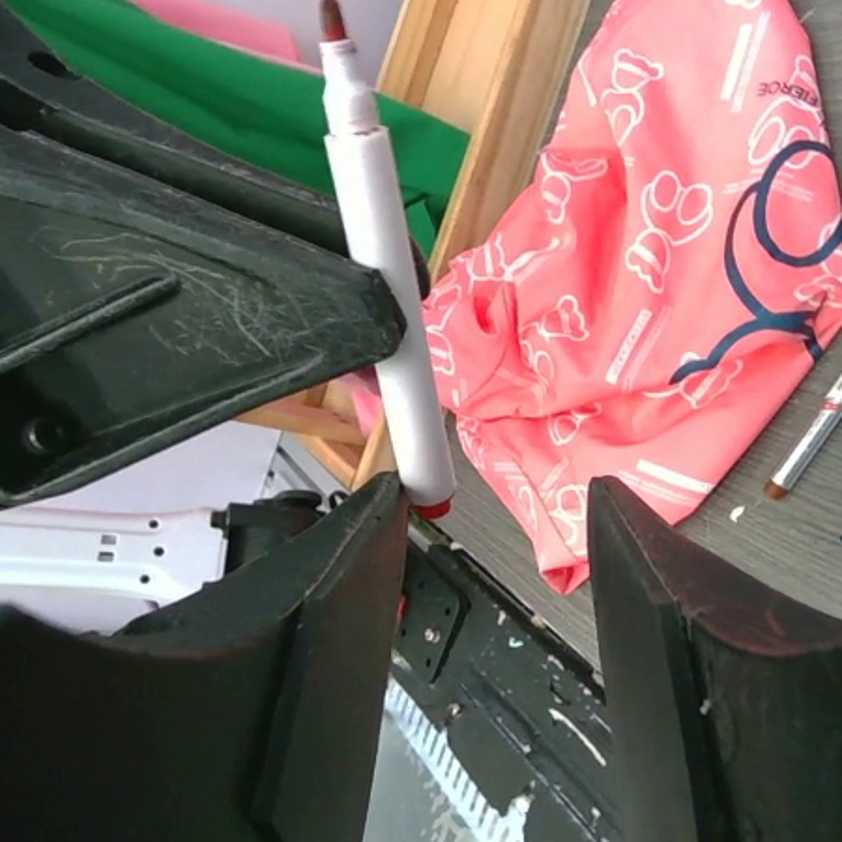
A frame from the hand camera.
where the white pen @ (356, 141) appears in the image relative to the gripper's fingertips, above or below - Above.
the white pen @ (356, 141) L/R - Left.
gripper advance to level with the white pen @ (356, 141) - 11 millimeters.
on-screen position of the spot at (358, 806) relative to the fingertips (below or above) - Below.
